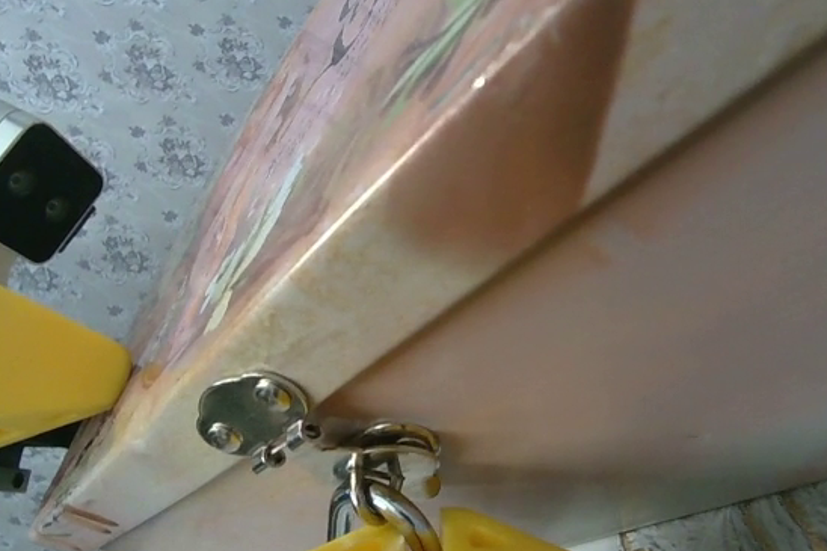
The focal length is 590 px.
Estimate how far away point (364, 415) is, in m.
0.084
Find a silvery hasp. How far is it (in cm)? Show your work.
Pixel: (249, 408)
Endpoints: (199, 413), (438, 445)
Span in the image = √((438 − 199)² + (445 − 413)²) = 241 px
Actual span ≈ 3.4 cm
Distance = focal length × actual span ÷ span in the image = 590 × 3.4 ÷ 241 = 8.3 cm
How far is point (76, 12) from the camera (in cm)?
52.9
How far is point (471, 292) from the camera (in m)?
0.061
